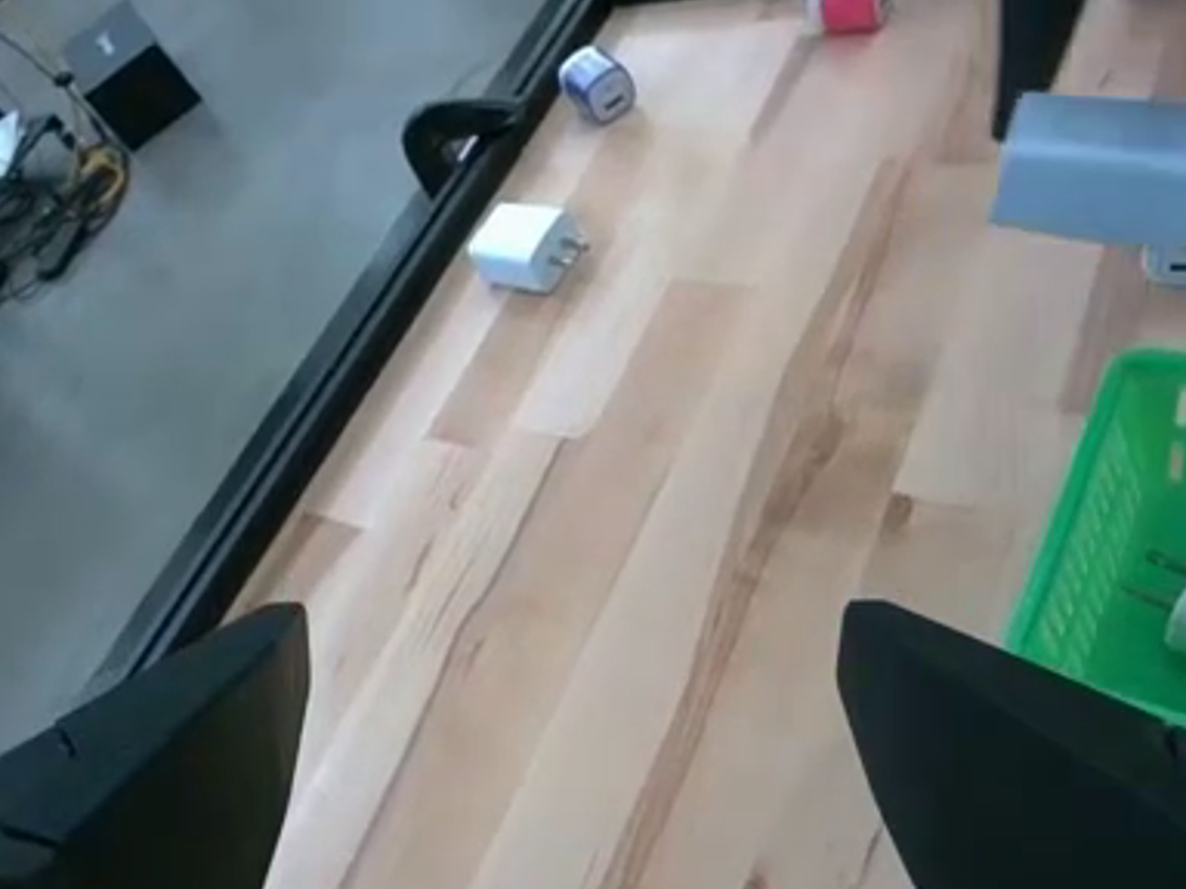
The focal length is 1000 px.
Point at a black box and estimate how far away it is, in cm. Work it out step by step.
Location: (140, 94)
Opposite edges: (89, 104), (161, 51)
Size in pixels = √((161 − 89)² + (104 − 51)²) = 89 px
Real size ≈ 27.3 cm
Distance = focal length × real size ÷ size in pixels = 1000 × 27.3 ÷ 89 = 306.7 cm
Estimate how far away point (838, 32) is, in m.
0.54
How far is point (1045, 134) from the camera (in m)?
0.23
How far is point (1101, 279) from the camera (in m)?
0.38
